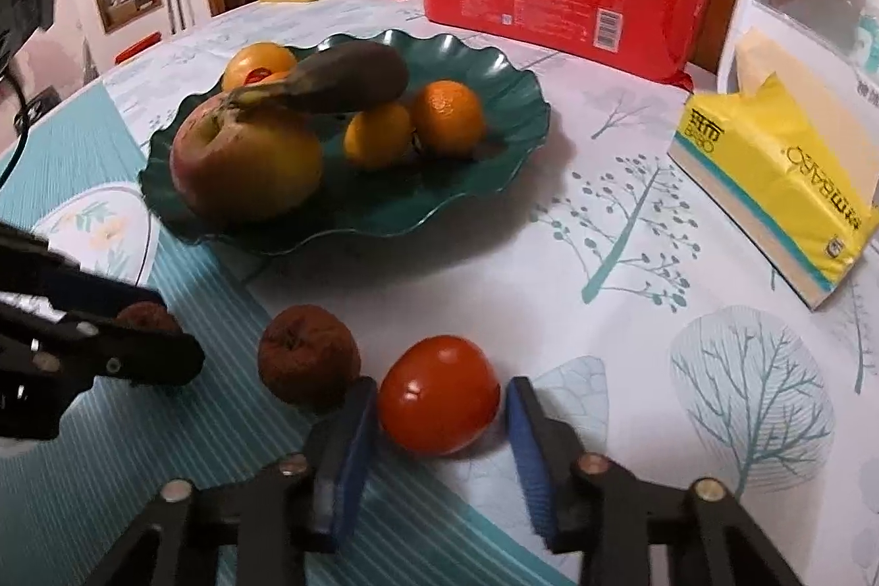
<question>If the apple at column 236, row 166 were moved halfway toward the red tomato at column 438, row 398, would it then be right of the red tomato at column 438, row 398 in the camera's view?</question>
<answer>No.</answer>
<question>To keep the apple in the shot while discarding one half, right or left, which half goes?</question>
<answer>Right.</answer>
<question>If this scene were split into depth-ordered layers for compositing, would the layer for the red tomato at column 438, row 398 sit above the layer for the yellow tissue pack?</question>
<answer>Yes.</answer>
<question>To slide the red tomato at column 438, row 398 horizontally in the image until it touches the yellow tissue pack, which way does the red tomato at column 438, row 398 move, left or right?</question>
<answer>Right.</answer>
<question>To fix the centring error on the yellow tissue pack, should the camera be rotated left or right?</question>
<answer>Right.</answer>
